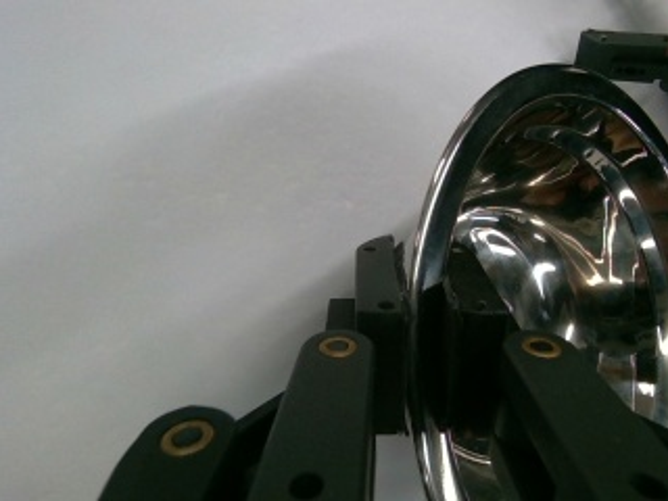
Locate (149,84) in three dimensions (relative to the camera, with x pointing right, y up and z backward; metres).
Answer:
(-0.056, 0.051, -0.143)

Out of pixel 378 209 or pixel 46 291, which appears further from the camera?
pixel 378 209

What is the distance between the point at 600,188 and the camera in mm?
168

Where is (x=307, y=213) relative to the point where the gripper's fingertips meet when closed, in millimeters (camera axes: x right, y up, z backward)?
(-28, 20, -44)

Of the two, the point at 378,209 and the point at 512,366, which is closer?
the point at 512,366

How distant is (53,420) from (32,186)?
0.061 metres

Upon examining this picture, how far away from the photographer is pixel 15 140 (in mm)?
127

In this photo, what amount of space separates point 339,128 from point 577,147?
3.46 inches

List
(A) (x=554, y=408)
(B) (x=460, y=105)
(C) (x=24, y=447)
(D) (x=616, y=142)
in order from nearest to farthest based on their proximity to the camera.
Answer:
(A) (x=554, y=408), (C) (x=24, y=447), (D) (x=616, y=142), (B) (x=460, y=105)

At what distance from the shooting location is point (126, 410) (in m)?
0.126

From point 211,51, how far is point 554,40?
0.588 feet

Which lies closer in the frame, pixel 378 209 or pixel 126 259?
pixel 126 259

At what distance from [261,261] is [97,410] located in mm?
59

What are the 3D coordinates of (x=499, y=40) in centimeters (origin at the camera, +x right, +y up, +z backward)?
(8.0, 10.1, -21.1)

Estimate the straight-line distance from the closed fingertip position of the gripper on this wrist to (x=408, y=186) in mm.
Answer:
71

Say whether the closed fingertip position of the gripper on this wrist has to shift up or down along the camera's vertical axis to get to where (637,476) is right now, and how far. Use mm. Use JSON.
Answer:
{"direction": "down", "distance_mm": 17}

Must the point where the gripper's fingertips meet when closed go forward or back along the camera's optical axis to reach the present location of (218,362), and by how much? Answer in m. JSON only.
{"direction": "forward", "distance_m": 0.024}

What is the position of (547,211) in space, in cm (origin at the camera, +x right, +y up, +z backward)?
(8.3, 1.5, -16.8)

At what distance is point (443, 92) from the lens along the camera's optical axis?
0.625 feet

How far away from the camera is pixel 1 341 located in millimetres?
118

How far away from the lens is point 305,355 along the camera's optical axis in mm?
72

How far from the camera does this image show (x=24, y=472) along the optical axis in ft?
0.379

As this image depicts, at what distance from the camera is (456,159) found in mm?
94

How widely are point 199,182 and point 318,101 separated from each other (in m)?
0.053

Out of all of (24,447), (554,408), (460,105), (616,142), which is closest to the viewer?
(554,408)

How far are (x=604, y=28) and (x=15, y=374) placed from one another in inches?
12.38

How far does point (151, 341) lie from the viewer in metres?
0.131
